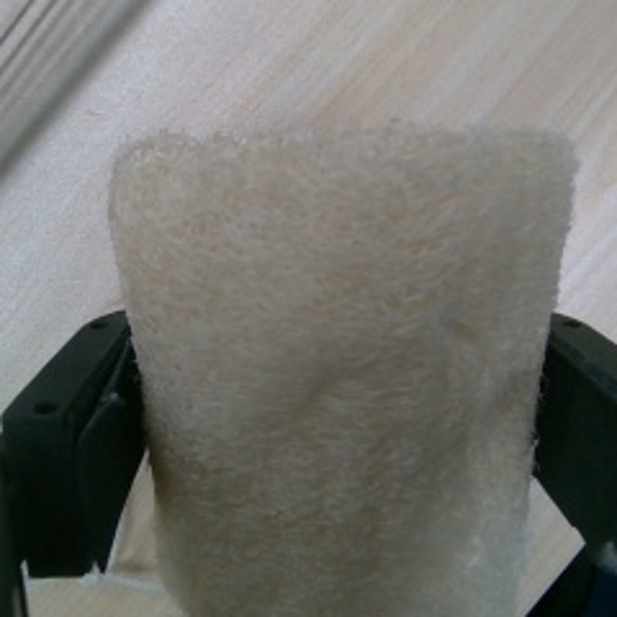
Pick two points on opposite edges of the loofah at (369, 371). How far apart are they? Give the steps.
Physical span ≈ 5.5 cm
Endpoints: (142, 371), (538, 371)
Span in pixels = 538 - 142 = 396 px
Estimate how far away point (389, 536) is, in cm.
7.6
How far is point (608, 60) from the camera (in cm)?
14.5
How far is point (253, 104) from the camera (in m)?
0.13
